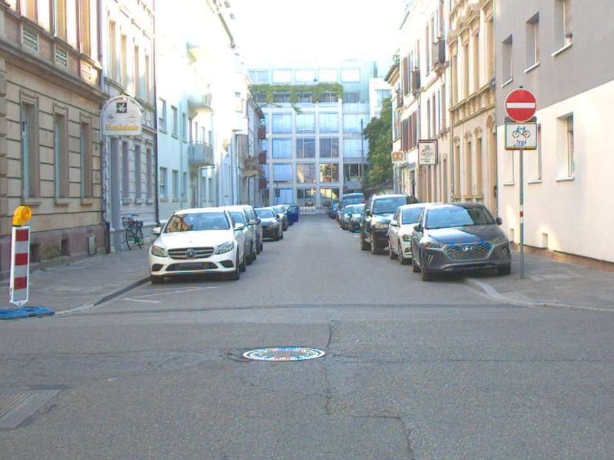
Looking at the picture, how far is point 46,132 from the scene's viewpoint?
24.5 metres

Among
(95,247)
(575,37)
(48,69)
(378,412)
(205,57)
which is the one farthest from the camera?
(205,57)

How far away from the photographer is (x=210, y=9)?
6216cm

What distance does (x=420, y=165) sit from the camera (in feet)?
177

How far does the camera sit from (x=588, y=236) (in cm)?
2076

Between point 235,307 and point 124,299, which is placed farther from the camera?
point 124,299

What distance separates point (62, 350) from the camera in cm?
1040

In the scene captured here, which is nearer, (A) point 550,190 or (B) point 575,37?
(B) point 575,37

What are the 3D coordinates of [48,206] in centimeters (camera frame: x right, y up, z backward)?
(-609, 53, -2475)

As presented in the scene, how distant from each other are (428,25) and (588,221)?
30706 mm

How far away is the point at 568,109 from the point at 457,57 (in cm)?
1880

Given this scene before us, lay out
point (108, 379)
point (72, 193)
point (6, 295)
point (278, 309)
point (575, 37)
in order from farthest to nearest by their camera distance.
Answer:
point (72, 193) → point (575, 37) → point (6, 295) → point (278, 309) → point (108, 379)

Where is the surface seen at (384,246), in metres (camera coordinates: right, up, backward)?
(2.38, -0.49, -31.54)

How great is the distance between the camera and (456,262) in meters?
19.9

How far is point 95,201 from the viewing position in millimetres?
29509

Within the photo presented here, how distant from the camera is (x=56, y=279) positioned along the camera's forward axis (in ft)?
69.7

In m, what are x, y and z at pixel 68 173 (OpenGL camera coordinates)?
(-6.09, 1.40, -26.68)

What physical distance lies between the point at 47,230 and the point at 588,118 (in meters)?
12.5

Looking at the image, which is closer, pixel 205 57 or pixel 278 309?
pixel 278 309

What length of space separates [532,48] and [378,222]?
768 cm

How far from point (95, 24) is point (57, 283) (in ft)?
38.9

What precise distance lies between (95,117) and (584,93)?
14.8 metres

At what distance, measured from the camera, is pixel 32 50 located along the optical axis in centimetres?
2315
